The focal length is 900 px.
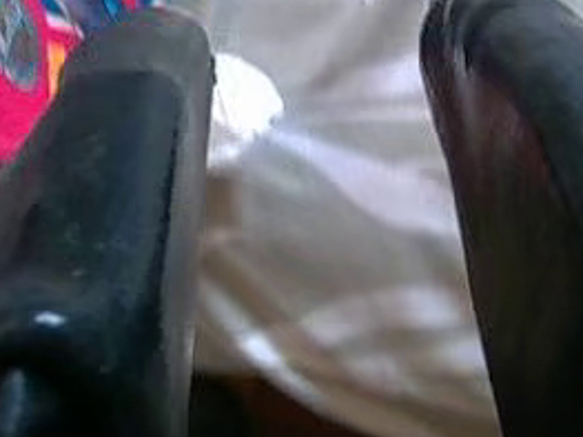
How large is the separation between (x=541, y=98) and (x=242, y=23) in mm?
205

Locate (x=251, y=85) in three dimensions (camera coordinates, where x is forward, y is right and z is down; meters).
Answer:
(0.260, -0.012, -0.039)

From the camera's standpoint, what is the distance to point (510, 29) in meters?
0.08

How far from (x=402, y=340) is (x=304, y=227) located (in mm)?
49

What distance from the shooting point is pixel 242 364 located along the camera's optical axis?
297 millimetres

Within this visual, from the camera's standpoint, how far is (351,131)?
0.886 ft

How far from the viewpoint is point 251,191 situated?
0.889ft

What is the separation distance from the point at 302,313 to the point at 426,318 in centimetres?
3.9

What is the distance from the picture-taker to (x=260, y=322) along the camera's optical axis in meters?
0.29

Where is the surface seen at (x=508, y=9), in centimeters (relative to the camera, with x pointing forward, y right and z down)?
(8.1, 2.0, -1.9)

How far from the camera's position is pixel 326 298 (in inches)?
11.09

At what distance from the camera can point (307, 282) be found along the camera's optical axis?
0.919 ft

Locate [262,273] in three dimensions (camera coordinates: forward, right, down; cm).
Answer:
(28.0, -0.9, 1.7)

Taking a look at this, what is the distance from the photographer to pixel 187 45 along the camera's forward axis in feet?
0.27

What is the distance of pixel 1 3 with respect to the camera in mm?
263

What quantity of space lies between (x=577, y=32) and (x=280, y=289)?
21.1 centimetres
